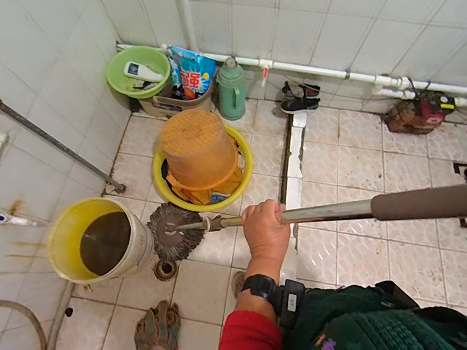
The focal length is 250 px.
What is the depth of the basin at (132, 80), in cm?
127.9
